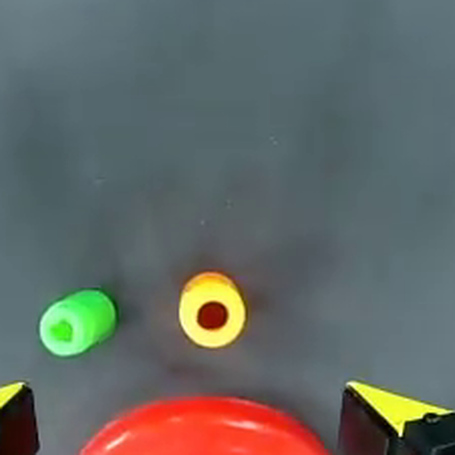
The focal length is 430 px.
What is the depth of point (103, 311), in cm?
20.9
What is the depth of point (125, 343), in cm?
22.6
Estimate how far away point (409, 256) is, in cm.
22.5
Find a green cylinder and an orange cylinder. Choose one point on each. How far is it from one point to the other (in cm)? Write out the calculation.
Green cylinder: pixel (77, 321), depth ≈ 17.6 cm
Orange cylinder: pixel (212, 307), depth ≈ 18.1 cm
Gap in the image plane ≈ 5.8 cm
Depth gap = 18.1 - 17.6 = 0.5 cm
Distance = √(gap in the image plane² + depth gap²) = √(5.8² + 0.5²) = 5.8 cm
